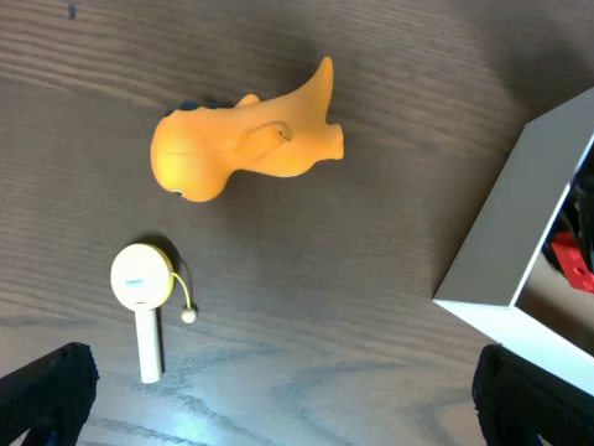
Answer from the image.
My fingers reach the orange toy located at x=271, y=136 once I move 0.5 cm left, 0.8 cm up and 18.8 cm forward.
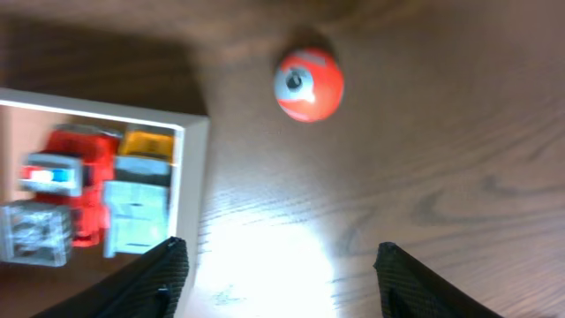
My fingers reach the orange toy located at x=309, y=78 once I move 2.1 cm right, 3.6 cm up and 15.1 cm forward.
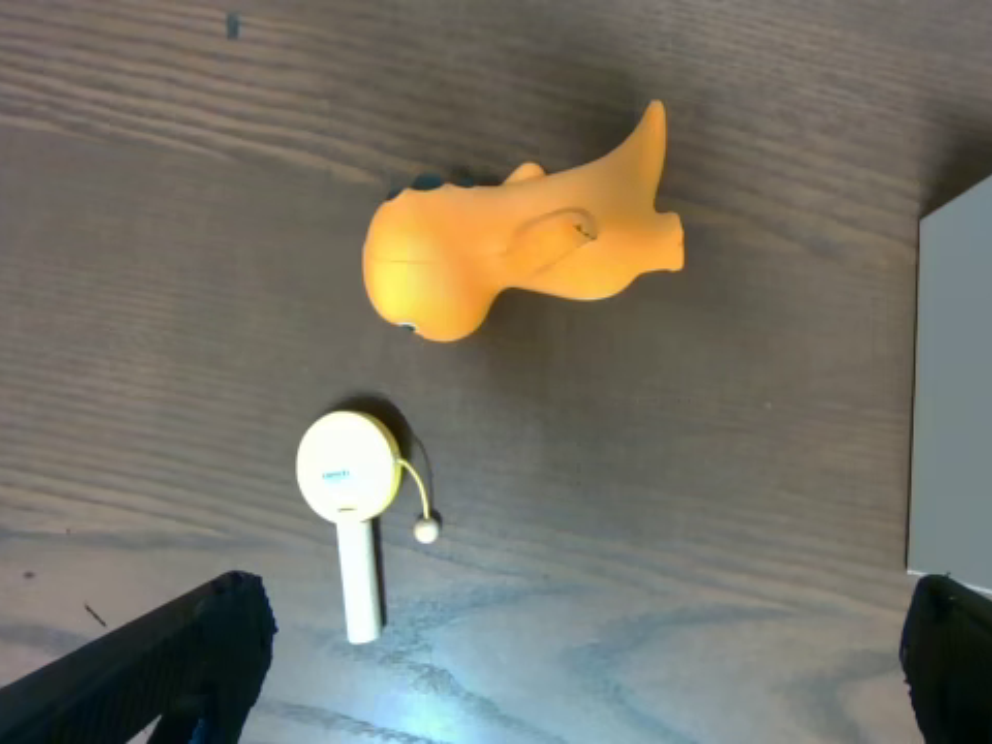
My fingers reach the orange toy located at x=565, y=234 once I move 0.5 cm left, 0.5 cm up and 18.8 cm forward.
